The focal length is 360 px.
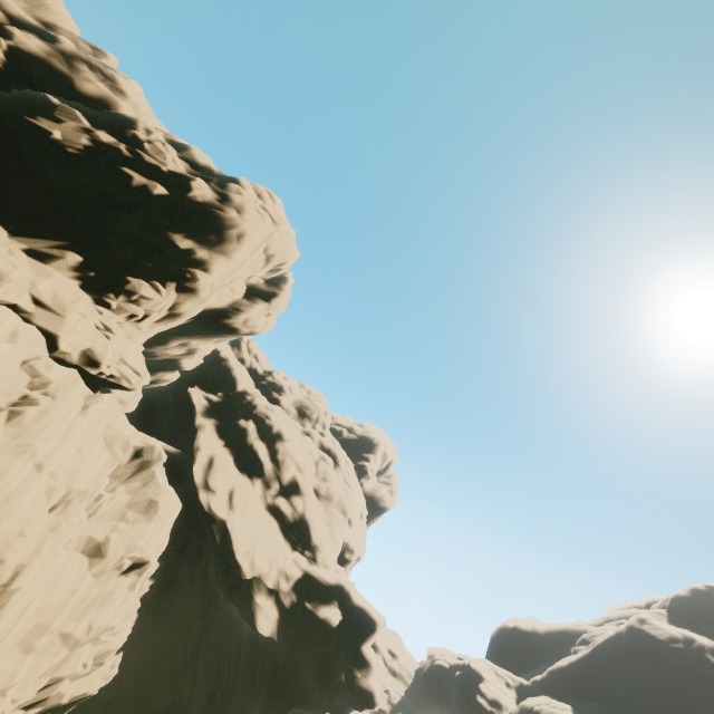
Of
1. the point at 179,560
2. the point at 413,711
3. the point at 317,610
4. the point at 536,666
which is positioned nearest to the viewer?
the point at 179,560

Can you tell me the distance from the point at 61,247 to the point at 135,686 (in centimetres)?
2297

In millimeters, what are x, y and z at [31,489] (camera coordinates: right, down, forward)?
(-10760, 4374, 11812)

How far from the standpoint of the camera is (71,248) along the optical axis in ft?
55.5

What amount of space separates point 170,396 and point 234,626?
2439cm

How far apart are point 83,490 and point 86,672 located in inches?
398

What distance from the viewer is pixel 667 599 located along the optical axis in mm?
61281

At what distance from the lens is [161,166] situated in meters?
19.3

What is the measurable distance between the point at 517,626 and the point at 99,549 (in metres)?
91.9

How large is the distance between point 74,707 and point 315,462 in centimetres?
2604

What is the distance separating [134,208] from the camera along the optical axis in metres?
18.3

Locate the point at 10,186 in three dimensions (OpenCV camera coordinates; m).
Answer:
(-15.06, -7.40, 15.52)

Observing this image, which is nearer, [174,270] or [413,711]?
[174,270]

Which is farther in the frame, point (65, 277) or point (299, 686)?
point (299, 686)

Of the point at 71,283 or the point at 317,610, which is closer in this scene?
the point at 71,283

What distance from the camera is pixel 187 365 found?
1350 inches

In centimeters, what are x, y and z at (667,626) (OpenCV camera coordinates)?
(4705, 4080, 5406)

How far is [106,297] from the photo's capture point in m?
17.6

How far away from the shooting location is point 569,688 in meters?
52.2

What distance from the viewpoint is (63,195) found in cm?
1678

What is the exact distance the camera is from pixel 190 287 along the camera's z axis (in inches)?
821

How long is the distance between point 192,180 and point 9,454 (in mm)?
16267

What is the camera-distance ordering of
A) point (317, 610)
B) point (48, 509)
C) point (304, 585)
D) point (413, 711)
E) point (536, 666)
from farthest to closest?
point (536, 666) > point (413, 711) > point (304, 585) > point (317, 610) > point (48, 509)
